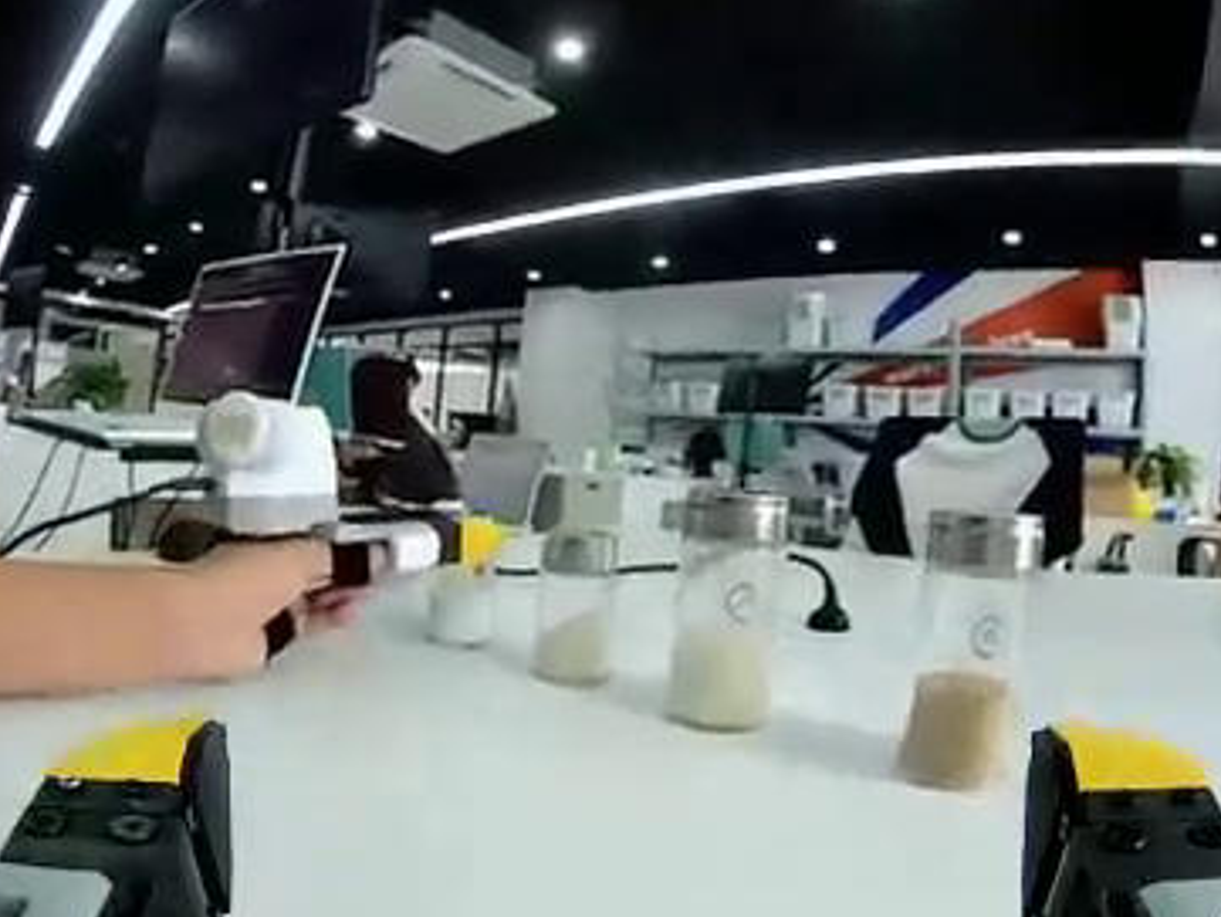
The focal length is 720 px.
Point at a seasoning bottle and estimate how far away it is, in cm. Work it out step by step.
Location: (728, 526)
Opposite edges: (679, 605), (773, 614)
Size in the image = sqrt((773 - 679)^2 + (614 - 605)^2) = 94 px
Physical size: about 4.7 cm
Depth = focal length * physical size / size in the image = 720 * 4.7 / 94 = 36.0 cm
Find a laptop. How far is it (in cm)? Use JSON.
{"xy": [255, 312], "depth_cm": 83.8}
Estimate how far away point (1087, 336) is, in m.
4.267
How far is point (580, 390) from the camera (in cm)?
598.1
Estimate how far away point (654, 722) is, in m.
0.339
